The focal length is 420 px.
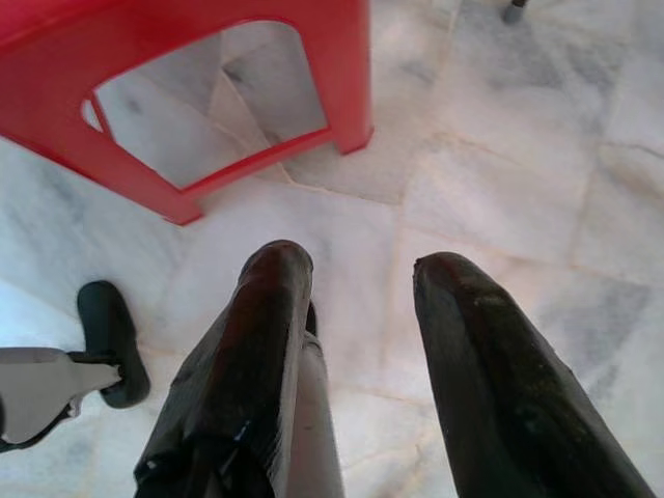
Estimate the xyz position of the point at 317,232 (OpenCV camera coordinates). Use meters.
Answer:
(-0.018, -0.016, 0.638)

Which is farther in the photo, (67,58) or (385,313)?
(385,313)

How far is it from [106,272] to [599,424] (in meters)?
0.689

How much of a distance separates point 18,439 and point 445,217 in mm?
567

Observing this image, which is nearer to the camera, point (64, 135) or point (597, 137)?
point (64, 135)

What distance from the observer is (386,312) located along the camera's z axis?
63.9 centimetres

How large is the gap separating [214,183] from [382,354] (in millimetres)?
352

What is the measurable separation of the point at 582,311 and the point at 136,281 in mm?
688

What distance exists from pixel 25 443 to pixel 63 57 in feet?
1.154

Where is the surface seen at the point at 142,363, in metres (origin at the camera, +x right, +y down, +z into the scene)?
(-0.282, 0.182, 0.631)

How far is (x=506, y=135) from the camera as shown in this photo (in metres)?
0.641

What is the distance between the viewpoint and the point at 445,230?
0.639 m

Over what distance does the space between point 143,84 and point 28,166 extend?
0.214m

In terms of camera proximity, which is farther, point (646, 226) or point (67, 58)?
point (646, 226)

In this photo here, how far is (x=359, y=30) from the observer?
318 mm

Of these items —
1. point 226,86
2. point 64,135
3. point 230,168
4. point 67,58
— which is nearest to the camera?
point 67,58

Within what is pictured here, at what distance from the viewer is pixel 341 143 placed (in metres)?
0.555

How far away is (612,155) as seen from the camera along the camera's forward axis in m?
0.645

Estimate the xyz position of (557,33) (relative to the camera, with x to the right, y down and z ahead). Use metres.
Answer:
(0.354, -0.324, 0.644)

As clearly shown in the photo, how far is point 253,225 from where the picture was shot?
2.089 ft

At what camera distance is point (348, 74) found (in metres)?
0.370

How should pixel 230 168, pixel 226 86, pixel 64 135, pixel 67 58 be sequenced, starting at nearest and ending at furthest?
pixel 67 58 → pixel 64 135 → pixel 230 168 → pixel 226 86

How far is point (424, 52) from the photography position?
64.0 cm
